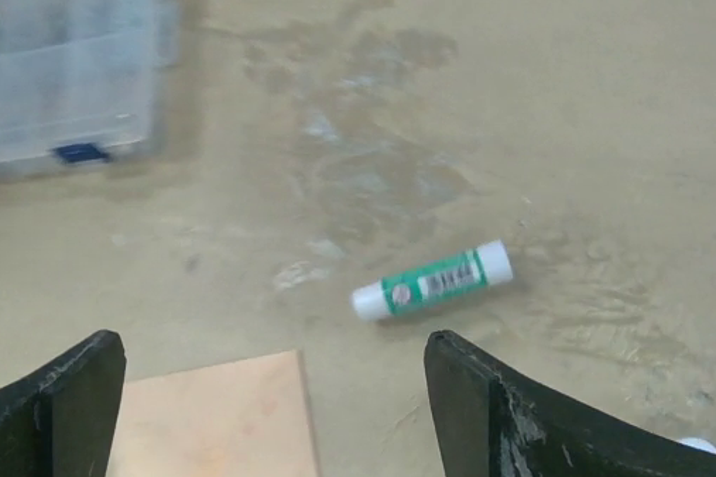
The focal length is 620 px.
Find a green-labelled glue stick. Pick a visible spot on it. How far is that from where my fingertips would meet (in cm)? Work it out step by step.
Where the fingertips would meet: at (273, 388), depth ≈ 14.8 cm
Green-labelled glue stick: at (431, 281), depth ≈ 30.1 cm
Forward = object depth - fingertip depth = 30.1 - 14.8 = 15.3 cm
Right of the fingertips ≈ 7.6 cm
Down from the fingertips ≈ -2.5 cm
Total distance = √(forward² + right² + down²) = √(15.3² + 7.6² + (-2.5)²) = 17.3 cm
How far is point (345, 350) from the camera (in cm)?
32.4
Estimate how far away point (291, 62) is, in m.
0.373
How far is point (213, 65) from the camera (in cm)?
38.6
